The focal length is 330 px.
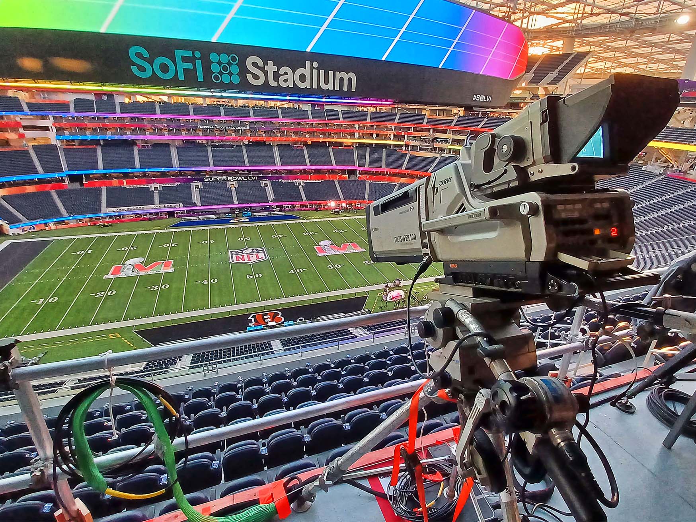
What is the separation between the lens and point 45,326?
14.7 meters

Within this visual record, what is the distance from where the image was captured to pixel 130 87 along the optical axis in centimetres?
265

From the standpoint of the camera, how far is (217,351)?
12.6m

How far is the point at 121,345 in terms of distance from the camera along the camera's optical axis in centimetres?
1344

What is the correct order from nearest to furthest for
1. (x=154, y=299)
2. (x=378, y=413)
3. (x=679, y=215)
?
(x=378, y=413) → (x=154, y=299) → (x=679, y=215)

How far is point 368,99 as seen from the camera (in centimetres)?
344

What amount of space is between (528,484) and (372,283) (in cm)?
1657

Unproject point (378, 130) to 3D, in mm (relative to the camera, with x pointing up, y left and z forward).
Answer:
(16462, -3821, 42124)

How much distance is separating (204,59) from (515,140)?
7.60 feet

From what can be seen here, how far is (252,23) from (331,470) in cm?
323

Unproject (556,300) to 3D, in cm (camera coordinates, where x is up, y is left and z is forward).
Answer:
(-20, -103, 165)

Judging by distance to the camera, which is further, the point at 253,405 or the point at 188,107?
the point at 188,107

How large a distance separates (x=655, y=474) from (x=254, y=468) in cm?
387

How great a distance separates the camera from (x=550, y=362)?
18.0ft

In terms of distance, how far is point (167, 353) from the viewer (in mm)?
2013

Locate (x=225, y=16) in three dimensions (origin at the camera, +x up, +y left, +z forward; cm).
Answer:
(171, 86, 235)

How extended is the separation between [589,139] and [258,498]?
300 centimetres

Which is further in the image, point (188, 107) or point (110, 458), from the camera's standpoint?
point (188, 107)

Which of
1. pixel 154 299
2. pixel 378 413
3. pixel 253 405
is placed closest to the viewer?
pixel 378 413

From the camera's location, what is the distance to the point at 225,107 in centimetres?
3701

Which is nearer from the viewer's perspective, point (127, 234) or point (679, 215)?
point (679, 215)

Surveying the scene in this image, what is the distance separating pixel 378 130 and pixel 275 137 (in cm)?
1274

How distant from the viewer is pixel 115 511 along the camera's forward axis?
3.25 metres
